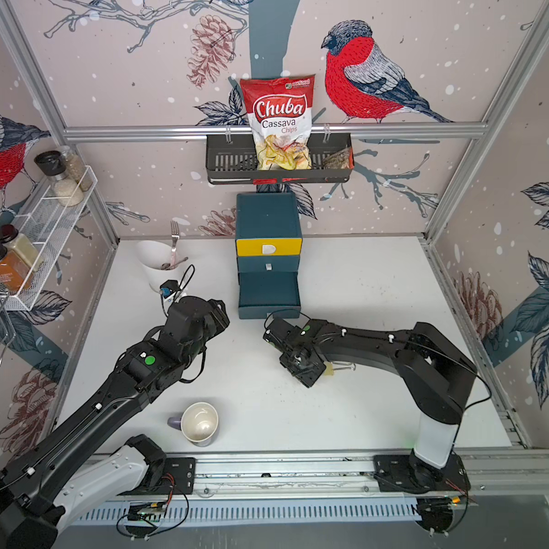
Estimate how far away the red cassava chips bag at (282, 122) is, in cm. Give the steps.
Real span ≈ 16.2 cm
Edge pixels: (250, 122), (313, 122)
Span in the image = 313 - 250 = 63 px
Focal length ≈ 330 px
Distance from the camera = focal length × real span / span in the image = 330 × 16.2 / 63 = 84.9 cm
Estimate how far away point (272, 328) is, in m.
0.737
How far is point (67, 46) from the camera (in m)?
0.796
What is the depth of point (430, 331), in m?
0.516
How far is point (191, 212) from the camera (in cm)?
120.5
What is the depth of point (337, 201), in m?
1.182
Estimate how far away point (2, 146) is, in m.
0.761
